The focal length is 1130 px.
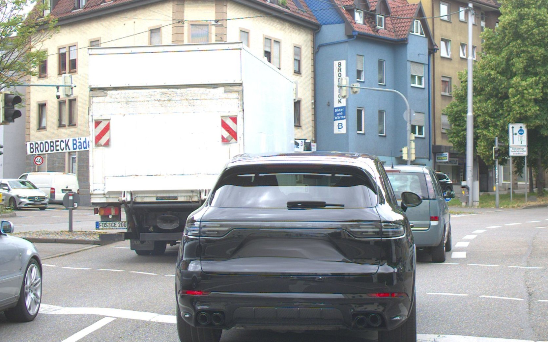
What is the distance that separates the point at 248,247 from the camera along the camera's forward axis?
27.2 feet

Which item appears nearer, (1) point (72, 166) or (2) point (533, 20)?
(2) point (533, 20)

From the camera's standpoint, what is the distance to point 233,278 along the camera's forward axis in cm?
843

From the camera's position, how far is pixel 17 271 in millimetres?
10237

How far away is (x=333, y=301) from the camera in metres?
8.30

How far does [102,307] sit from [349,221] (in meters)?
4.83

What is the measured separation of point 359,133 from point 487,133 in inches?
521

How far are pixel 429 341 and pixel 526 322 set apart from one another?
1.73 m

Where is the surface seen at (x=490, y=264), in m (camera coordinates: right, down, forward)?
(3.47, 1.49, 18.14)

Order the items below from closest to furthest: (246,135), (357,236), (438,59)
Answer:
(357,236) → (246,135) → (438,59)

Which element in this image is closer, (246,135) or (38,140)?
(246,135)

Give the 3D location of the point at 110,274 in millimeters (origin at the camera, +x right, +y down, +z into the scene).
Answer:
(-2386, 1489, 16445)

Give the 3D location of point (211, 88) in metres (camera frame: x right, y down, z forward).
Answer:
(-0.99, -1.28, 17.72)

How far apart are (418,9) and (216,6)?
18.8 metres

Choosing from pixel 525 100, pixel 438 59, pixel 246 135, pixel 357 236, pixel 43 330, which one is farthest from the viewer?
pixel 438 59

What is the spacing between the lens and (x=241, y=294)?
8.49m

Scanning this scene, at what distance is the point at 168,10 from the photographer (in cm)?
6147

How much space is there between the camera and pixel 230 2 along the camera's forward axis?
199 ft

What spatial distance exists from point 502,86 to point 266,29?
46.7 ft

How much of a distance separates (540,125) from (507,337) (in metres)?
46.7

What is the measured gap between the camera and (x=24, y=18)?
4320cm

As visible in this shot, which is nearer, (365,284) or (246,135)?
(365,284)

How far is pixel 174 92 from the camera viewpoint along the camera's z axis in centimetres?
1781
